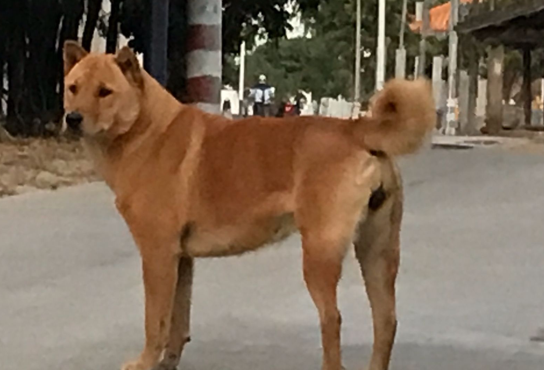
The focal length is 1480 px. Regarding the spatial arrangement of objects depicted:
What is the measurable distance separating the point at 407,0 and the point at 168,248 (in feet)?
201

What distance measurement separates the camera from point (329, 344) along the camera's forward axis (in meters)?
5.28

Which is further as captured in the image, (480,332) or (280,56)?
(280,56)

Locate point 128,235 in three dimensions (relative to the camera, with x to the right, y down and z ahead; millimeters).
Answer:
(-1009, 357, 10475)

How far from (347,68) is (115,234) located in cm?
6152

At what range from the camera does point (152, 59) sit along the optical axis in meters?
13.2

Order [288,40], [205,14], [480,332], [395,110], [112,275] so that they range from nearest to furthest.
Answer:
[395,110], [480,332], [112,275], [205,14], [288,40]

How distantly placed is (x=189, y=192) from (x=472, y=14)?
35.4 meters

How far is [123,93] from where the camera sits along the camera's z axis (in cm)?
569

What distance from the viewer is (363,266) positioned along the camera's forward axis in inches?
219

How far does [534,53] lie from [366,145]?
5117 cm

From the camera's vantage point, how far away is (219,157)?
5.67 m

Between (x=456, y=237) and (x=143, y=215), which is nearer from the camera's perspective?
(x=143, y=215)

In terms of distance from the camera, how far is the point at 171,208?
18.5ft

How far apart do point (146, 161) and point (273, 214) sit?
58cm

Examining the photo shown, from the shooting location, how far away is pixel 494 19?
34.7 meters

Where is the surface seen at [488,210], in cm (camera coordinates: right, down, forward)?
(184, 22, 1264)

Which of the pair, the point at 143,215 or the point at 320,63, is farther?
the point at 320,63

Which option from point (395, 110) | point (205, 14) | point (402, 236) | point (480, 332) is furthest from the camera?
point (205, 14)

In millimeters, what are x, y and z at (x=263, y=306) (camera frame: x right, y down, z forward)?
(-40, 607, 7450)

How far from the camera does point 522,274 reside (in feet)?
28.7

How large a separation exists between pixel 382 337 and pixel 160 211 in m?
0.96

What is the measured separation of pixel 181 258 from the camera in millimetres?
5799
